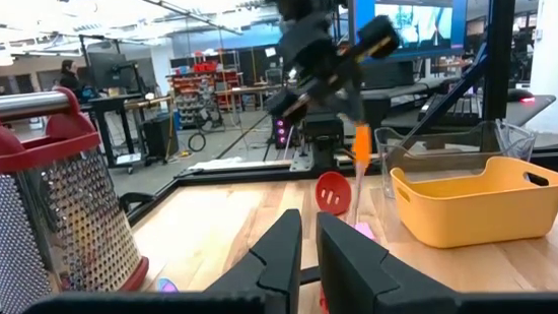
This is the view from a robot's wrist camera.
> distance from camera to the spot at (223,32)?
It's about 5.10 m away.
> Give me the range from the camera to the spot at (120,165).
It's roughly 3.93 m from the lens.
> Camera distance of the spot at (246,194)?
The depth is 0.76 m.
